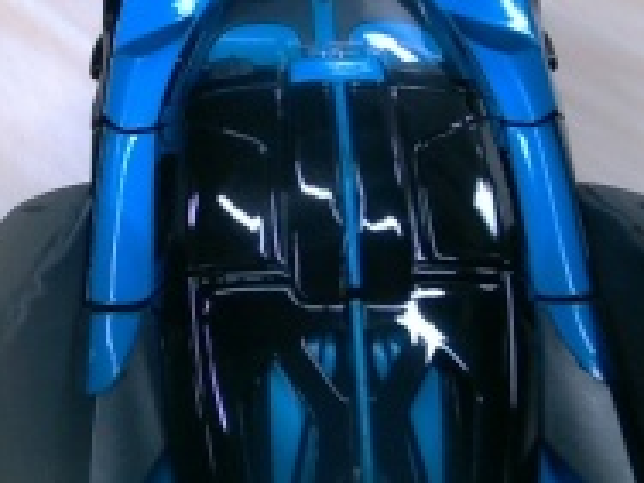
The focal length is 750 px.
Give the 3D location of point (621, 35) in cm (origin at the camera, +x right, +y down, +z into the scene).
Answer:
(6.8, -4.7, 17.1)

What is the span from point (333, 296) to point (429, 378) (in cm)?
1.2

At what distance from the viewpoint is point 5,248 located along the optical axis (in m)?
0.08

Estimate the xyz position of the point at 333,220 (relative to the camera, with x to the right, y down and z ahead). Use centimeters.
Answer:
(0.1, -0.2, 7.8)

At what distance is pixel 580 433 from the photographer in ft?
0.25

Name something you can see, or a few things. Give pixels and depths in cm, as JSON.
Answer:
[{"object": "blue toy car", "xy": [337, 275], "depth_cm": 7.7}]

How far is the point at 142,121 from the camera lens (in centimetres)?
8.3

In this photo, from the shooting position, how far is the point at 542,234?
8.3 centimetres

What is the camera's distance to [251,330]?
0.08 m

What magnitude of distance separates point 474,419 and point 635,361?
19 millimetres

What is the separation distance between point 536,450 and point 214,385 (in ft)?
0.11

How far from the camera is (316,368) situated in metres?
0.07

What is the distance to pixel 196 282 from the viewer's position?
0.254ft

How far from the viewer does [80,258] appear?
78 mm
